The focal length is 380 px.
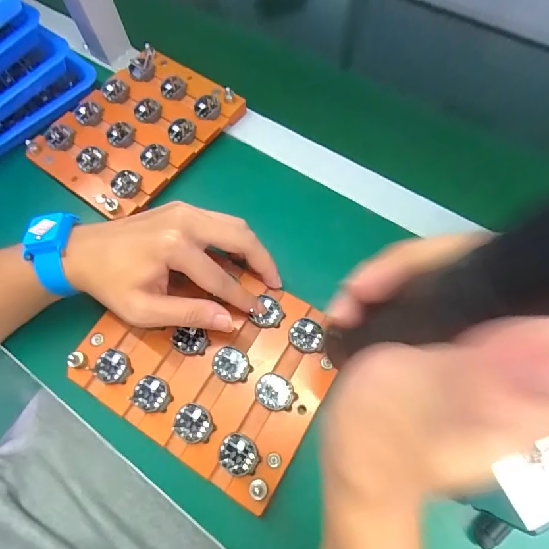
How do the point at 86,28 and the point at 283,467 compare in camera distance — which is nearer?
the point at 283,467

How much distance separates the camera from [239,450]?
0.879 feet

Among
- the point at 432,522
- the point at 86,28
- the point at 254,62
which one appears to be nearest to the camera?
the point at 432,522

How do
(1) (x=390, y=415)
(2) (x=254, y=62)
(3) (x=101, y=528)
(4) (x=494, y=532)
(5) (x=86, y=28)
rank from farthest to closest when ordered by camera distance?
(2) (x=254, y=62) → (5) (x=86, y=28) → (3) (x=101, y=528) → (4) (x=494, y=532) → (1) (x=390, y=415)

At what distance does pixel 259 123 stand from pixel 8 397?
108.2cm

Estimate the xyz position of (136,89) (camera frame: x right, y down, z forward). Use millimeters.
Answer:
(-157, -210, 427)

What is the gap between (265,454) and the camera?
26.7 cm

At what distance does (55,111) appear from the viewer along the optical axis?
1.353 ft

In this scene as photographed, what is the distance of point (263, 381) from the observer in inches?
11.27

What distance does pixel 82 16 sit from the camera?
1.433ft

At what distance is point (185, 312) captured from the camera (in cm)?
26.4

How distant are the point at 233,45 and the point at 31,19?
2.882 feet

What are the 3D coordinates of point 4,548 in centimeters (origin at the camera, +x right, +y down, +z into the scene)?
(-23.8, 24.2, 33.2)

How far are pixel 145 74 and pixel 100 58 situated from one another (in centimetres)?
10.1

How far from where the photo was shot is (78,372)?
11.68 inches

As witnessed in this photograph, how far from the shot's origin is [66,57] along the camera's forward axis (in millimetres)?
424

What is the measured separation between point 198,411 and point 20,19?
1.335 ft

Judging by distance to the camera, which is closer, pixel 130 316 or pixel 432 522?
pixel 130 316

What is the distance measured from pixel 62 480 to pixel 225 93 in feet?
1.37

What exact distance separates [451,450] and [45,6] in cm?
71.2

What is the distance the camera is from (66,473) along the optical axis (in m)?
0.36

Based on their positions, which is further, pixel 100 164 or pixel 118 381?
pixel 100 164

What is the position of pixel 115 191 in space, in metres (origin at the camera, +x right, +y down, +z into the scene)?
(-0.154, -0.080, 0.364)
